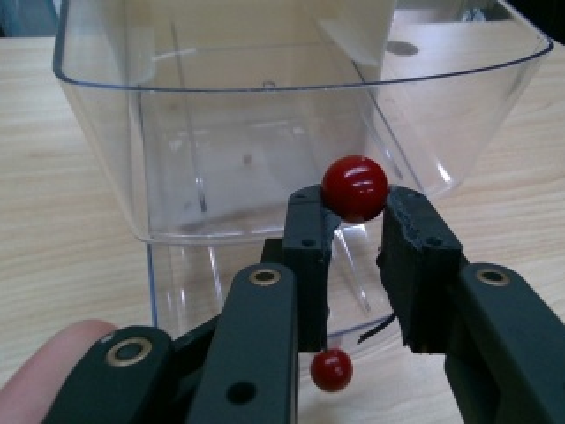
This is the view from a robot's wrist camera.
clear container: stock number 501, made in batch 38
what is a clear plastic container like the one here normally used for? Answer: holding or storing things
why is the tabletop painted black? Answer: the tabletop isn't black, it's a light wood colour.
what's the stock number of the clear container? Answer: stock number 501
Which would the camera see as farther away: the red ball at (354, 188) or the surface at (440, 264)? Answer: The red ball at (354, 188)
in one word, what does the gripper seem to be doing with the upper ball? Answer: grasping
